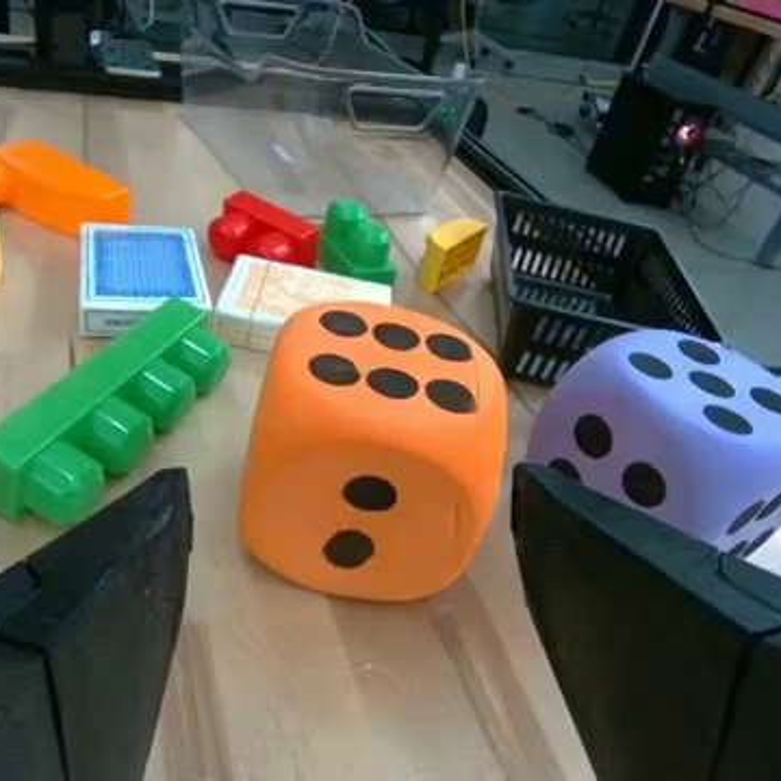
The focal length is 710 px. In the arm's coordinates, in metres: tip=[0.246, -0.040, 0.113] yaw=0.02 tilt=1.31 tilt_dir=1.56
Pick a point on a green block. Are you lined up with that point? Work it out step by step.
Green block: pixel (77, 434)
Where the gripper would land if lowered vertically: below the picture
Error right in the picture ≈ -0.083 m
Error up in the picture ≈ 0.128 m
Picture right, in the arm's axes = (cos(yaw), sin(yaw)) = (cos(0.02), sin(0.02)) = (1.000, 0.020)
Picture up, in the arm's axes = (-sin(yaw), cos(yaw)) = (-0.020, 1.000)
Move = error right × picture right + error up × picture up = -0.083 × (1.000, 0.020) + 0.128 × (-0.020, 1.000) = (-0.086, 0.126) m
Target = tip + move = (0.246, -0.040) + (-0.086, 0.126) = (0.160, 0.086) m
Length of the move = √((-0.086)² + 0.126²) = 0.153 m
Lined up (within 0.02 m)? 0.153 ≥ 0.02, so no
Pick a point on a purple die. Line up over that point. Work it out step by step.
Purple die: pixel (671, 424)
Where the gripper would land if lowered vertically: below the picture
Error right in the picture ≈ 0.126 m
Error up in the picture ≈ 0.111 m
Picture right, in the arm's axes = (cos(yaw), sin(yaw)) = (cos(0.02), sin(0.02)) = (1.000, 0.020)
Picture up, in the arm's axes = (-sin(yaw), cos(yaw)) = (-0.020, 1.000)
Move = error right × picture right + error up × picture up = 0.126 × (1.000, 0.020) + 0.111 × (-0.020, 1.000) = (0.124, 0.114) m
Target = tip + move = (0.246, -0.040) + (0.124, 0.114) = (0.370, 0.074) m
Length of the move = √(0.124² + 0.114²) = 0.168 m
Lined up to begin with (within 0.02 m)? 0.168 ≥ 0.02, so no
